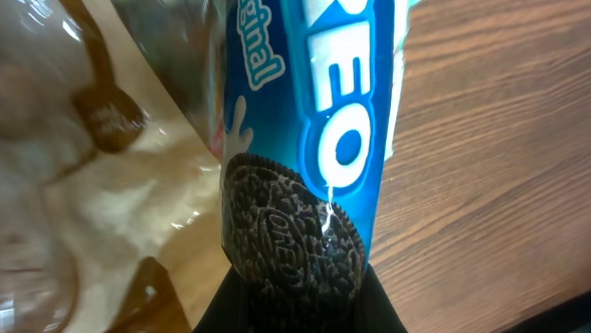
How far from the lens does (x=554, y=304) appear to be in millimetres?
364

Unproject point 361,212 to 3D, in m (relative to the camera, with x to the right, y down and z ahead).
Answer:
(0.015, 0.010, 0.074)

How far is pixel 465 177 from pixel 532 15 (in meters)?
0.114

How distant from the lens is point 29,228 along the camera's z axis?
0.599ft

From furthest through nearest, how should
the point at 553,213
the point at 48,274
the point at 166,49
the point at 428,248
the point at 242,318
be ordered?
1. the point at 553,213
2. the point at 428,248
3. the point at 48,274
4. the point at 166,49
5. the point at 242,318

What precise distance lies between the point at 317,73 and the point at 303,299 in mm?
47

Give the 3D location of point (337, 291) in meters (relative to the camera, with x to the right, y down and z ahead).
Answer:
(0.009, 0.026, 0.068)

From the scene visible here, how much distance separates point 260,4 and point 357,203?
4.9 centimetres

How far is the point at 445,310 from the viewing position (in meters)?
0.314

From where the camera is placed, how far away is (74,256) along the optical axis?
0.196m

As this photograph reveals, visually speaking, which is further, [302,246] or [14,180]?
[14,180]

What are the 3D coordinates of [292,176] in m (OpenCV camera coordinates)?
(-0.001, 0.002, 0.070)

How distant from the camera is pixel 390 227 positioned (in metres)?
0.250

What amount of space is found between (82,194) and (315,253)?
0.554 feet

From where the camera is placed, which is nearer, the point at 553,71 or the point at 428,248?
the point at 553,71

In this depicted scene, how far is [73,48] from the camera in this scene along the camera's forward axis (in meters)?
0.152

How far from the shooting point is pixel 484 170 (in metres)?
0.250

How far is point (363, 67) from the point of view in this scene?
71 mm

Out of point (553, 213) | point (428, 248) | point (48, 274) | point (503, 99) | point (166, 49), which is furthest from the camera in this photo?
point (553, 213)

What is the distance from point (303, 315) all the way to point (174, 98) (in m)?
0.143

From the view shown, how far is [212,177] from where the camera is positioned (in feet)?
0.643

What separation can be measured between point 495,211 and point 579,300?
21.9 centimetres

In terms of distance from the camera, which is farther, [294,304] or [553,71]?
[553,71]
